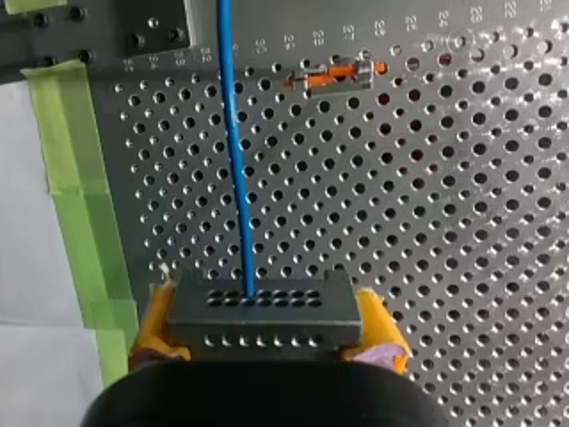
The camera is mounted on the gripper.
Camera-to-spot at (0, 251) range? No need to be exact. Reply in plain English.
Around 0.45 metres.
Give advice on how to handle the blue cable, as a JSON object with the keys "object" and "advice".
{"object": "blue cable", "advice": "Grip it gently and avoid bending it sharply or pulling it hard."}
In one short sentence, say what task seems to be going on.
A blue cable seems to be being threaded through or routed at a bracket with holes on a perforated metal board.
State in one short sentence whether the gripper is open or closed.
The gripper looks open, with its orange fingers apart on either side of a dark metal bracket.
